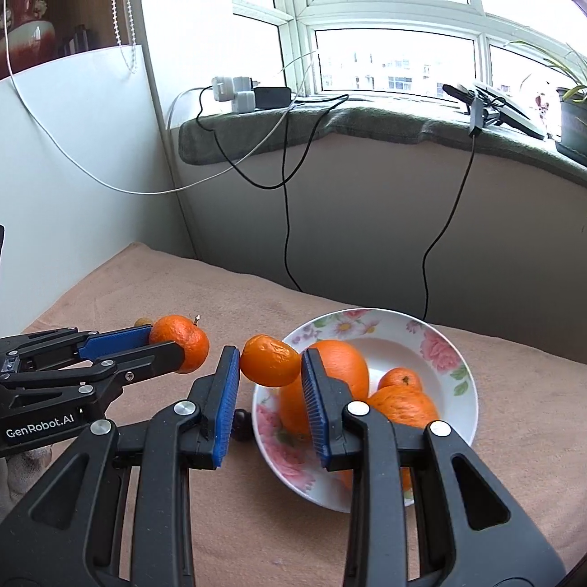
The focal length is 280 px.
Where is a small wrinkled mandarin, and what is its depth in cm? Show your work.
Position in the image: (270, 360)
Edge pixels: (260, 384), (280, 340)
Apparent size = sqrt((280 - 260)^2 + (384 - 340)^2) = 48 px
Real size: about 2.2 cm
Distance from the camera = focal length * real size / apparent size = 280 * 2.2 / 48 = 12.8 cm
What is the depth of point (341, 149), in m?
0.330
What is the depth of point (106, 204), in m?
0.416
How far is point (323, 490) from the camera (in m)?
0.140
